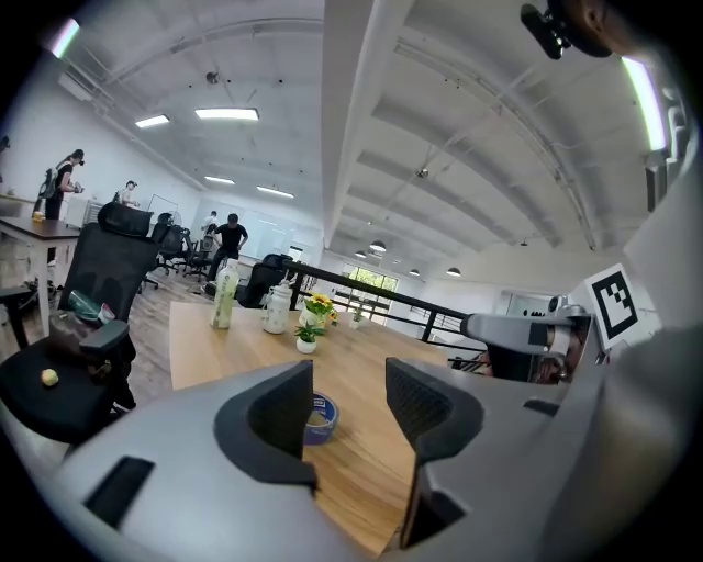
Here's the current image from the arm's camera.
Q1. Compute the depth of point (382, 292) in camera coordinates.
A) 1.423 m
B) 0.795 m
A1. A

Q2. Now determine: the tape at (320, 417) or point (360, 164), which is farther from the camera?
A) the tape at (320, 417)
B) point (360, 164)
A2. B

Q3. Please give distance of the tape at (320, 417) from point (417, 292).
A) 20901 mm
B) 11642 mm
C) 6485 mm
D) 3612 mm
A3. C

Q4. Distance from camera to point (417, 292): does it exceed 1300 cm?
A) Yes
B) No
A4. B

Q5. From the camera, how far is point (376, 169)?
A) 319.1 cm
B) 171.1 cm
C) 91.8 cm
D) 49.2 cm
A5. A

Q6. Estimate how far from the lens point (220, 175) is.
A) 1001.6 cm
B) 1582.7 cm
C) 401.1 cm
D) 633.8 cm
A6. C

